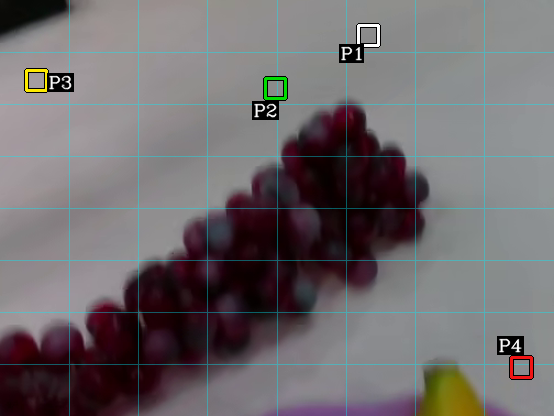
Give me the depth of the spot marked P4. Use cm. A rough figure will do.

30

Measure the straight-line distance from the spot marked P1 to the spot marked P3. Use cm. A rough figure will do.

24

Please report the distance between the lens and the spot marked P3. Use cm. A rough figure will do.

46

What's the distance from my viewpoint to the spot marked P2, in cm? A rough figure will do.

45

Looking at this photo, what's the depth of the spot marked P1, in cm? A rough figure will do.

49

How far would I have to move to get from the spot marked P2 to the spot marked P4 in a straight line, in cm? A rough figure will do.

24

